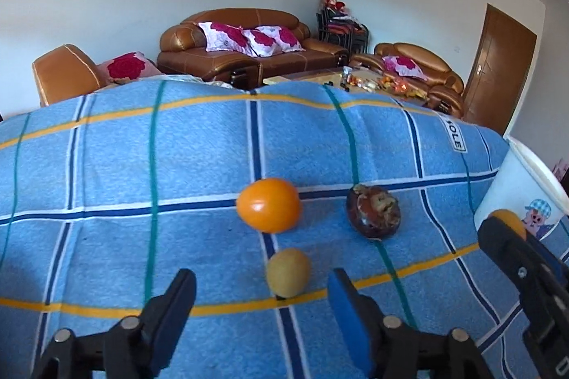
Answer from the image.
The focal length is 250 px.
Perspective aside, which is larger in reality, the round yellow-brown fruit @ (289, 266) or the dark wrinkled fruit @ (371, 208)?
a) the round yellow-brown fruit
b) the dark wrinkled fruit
b
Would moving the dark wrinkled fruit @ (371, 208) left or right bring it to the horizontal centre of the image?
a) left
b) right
a
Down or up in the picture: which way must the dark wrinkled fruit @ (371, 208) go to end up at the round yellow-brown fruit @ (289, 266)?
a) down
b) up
a
